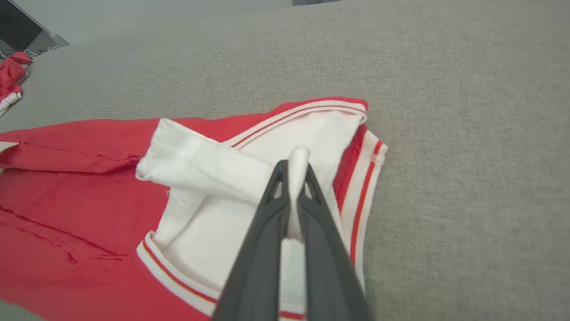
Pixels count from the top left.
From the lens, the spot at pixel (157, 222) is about 18.9 centimeters away.
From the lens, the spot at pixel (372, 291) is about 13.5 centimeters away.
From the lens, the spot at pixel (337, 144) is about 14.3 centimeters away.
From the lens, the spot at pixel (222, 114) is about 22.6 centimeters away.
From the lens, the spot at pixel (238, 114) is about 22.0 centimeters away.
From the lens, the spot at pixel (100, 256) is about 18.8 centimeters away.
